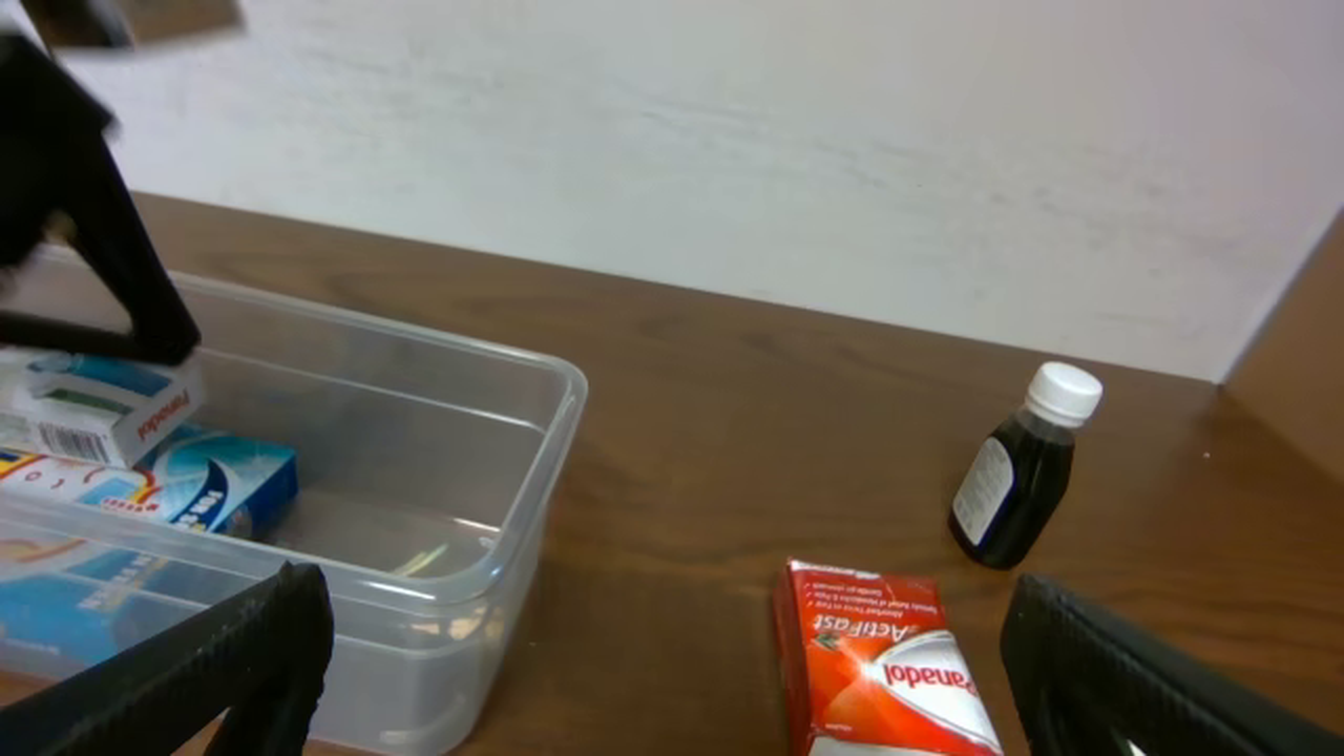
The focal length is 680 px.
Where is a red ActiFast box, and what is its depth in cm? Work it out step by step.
Pixel: (878, 685)
Endpoints: (782, 658), (962, 658)
Span in the image = 962 - 782 = 180 px
True span: about 6.9 cm
Distance = focal length * true span / span in the image = 680 * 6.9 / 180 = 26.1 cm
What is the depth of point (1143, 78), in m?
0.519
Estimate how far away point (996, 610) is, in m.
0.342
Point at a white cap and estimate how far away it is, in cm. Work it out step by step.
Pixel: (1065, 389)
Endpoints: (1050, 420), (1077, 368)
Span in the image = sqrt((1077 - 1050)^2 + (420 - 368)^2) = 59 px
True span: about 2.9 cm
Distance = focal length * true span / span in the image = 680 * 2.9 / 59 = 33.4 cm
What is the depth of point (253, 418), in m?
0.298
